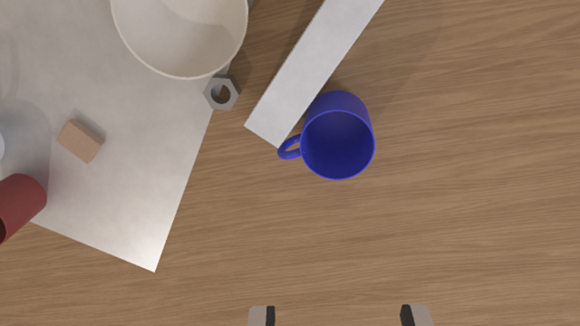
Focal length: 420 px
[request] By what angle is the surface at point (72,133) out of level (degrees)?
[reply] About 0°
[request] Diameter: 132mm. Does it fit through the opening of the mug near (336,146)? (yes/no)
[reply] No
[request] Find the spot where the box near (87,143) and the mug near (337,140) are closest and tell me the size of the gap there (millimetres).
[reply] About 243mm
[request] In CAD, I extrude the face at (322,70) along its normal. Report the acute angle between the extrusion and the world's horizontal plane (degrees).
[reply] About 90°
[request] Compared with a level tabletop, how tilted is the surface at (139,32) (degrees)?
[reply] About 53°
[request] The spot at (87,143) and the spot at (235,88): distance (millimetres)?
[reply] About 221mm
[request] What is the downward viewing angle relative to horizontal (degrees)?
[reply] About 65°
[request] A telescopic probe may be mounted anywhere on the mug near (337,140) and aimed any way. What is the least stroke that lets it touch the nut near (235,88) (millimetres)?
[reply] About 74mm
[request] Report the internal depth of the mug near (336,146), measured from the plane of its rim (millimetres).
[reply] About 82mm
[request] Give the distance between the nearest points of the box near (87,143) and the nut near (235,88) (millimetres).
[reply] About 166mm
